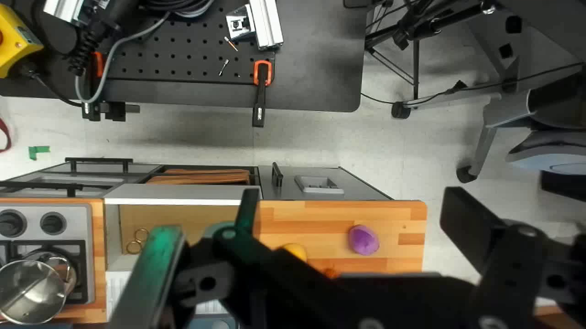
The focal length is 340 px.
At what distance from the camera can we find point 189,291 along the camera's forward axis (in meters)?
0.112

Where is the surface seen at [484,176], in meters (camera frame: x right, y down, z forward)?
(0.820, 0.051, 1.435)

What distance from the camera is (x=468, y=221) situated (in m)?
0.138

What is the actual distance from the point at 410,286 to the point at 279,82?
51.8 cm

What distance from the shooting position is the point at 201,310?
0.767m

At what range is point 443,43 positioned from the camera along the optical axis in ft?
4.192

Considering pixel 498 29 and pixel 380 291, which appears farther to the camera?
pixel 498 29

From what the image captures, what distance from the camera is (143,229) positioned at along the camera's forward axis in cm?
80.9

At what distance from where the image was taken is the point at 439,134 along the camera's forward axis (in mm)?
1358

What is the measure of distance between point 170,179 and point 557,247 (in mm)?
1013

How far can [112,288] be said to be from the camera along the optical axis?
727mm

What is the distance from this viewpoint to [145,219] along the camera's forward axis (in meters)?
0.805

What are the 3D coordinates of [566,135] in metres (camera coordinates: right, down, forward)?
(0.663, -0.070, 0.813)

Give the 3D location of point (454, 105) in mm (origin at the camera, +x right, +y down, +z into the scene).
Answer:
(650, -237, 1346)

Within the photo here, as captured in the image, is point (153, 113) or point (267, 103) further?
point (153, 113)

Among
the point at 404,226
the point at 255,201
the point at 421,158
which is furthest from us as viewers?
the point at 421,158

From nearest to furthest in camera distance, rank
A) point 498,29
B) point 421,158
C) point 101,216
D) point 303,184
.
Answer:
point 101,216, point 303,184, point 498,29, point 421,158

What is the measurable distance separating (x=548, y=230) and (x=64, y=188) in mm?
1848

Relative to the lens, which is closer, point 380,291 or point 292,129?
point 380,291

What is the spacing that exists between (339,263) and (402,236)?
16.0cm

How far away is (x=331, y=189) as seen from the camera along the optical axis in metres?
0.873

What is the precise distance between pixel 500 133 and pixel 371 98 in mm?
589

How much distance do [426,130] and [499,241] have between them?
1.333 m
